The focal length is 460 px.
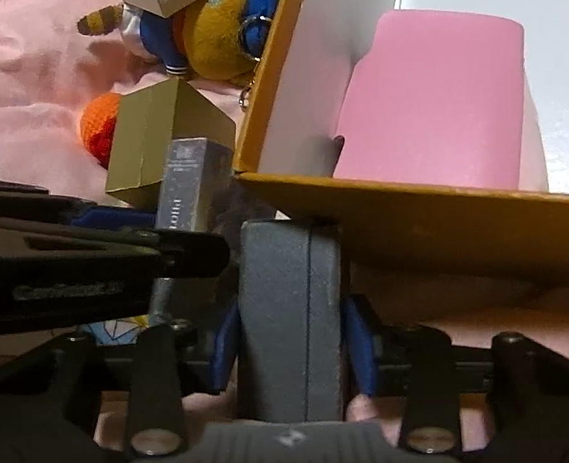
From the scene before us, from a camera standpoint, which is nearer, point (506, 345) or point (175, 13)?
point (506, 345)

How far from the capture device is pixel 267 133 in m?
0.153

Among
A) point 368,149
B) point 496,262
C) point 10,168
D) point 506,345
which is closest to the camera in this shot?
point 506,345

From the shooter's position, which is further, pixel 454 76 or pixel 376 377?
pixel 454 76

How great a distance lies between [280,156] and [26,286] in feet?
0.308

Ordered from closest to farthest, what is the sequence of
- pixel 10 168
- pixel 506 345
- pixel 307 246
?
1. pixel 506 345
2. pixel 307 246
3. pixel 10 168

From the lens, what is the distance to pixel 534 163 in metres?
0.185

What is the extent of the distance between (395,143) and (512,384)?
0.426 ft

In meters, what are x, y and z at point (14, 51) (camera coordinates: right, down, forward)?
(-0.181, -0.115, 0.258)

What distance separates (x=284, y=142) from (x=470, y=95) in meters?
0.084

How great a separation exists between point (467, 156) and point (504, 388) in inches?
4.69

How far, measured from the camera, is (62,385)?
7.0cm

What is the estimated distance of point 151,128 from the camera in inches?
9.10

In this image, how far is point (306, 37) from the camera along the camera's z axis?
0.170m

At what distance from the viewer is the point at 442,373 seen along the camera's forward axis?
80mm

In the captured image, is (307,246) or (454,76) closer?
(307,246)

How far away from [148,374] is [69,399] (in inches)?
0.63

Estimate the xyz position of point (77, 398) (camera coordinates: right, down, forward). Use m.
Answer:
(-0.034, 0.028, 0.070)

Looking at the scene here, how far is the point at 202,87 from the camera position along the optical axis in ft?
0.965

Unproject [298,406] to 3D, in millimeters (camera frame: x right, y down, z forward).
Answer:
(4, 49, 127)

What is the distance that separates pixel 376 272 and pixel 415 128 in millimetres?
68

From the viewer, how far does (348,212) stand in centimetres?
14.3

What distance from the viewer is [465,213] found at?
12.7 centimetres
